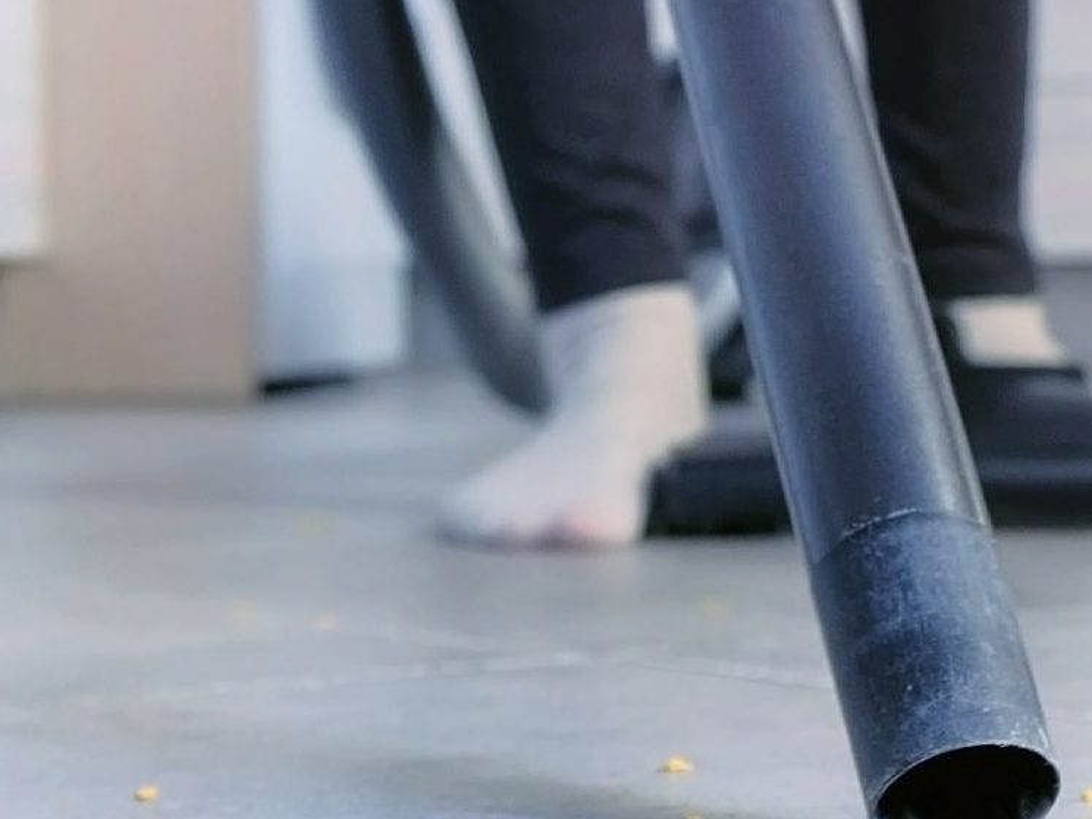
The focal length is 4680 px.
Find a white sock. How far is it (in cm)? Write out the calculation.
Location: (592, 427)
Edges: (508, 548), (687, 291)
Size in the image = √((687 - 508)² + (548 - 291)²) = 313 px
Real size ≈ 11.6 cm
Depth = focal length · real size / size in the image = 4680 · 11.6 / 313 = 173.4 cm
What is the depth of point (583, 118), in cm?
177.7
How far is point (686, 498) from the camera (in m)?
1.697
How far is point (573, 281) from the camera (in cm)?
177.6
